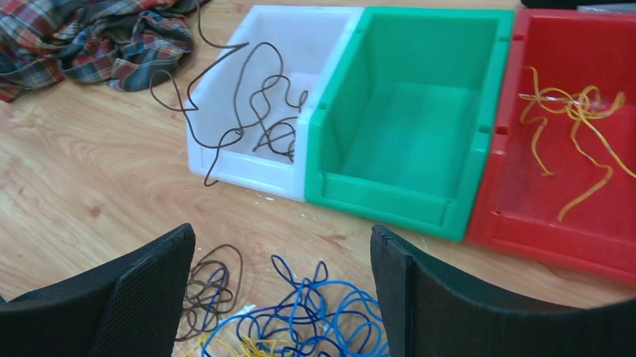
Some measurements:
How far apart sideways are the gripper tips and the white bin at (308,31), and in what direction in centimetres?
1.7 right
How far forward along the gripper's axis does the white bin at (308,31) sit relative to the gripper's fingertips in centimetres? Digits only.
26.6
